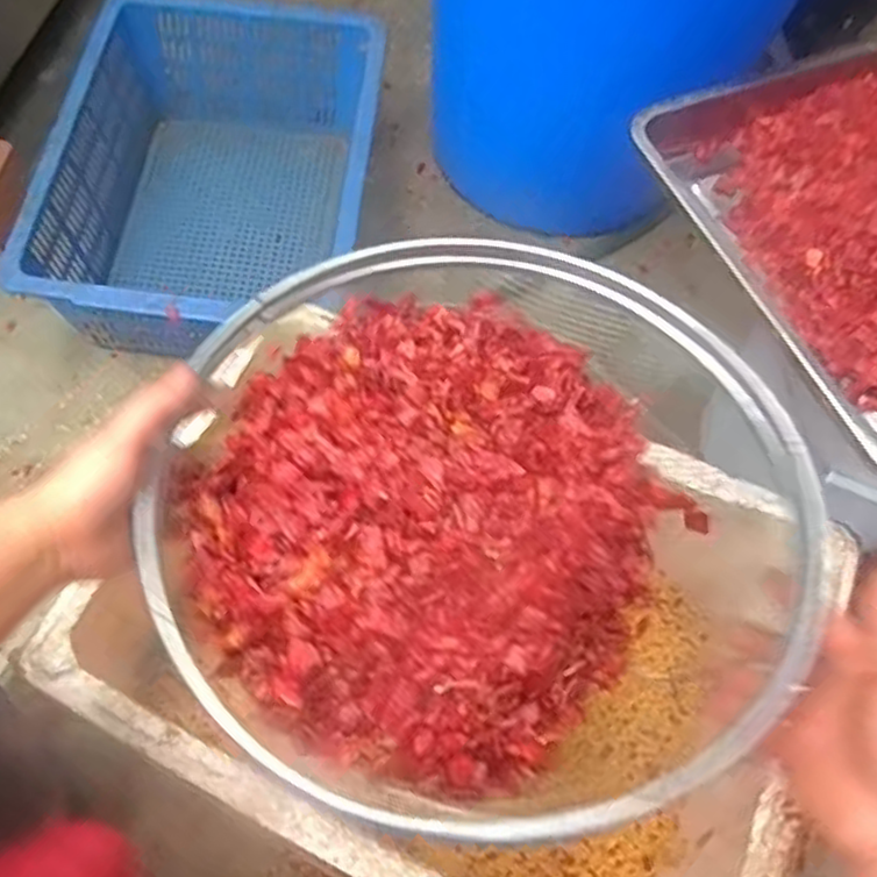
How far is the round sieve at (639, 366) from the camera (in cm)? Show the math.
Opposite edges: (129, 539), (832, 539)
Real span ≈ 44.4 cm
Apparent span = 832 − 129 = 703 px
Focal length ≈ 790 px
Depth = focal length × real span / apparent span = 790 × 44.4 / 703 = 49.9 cm
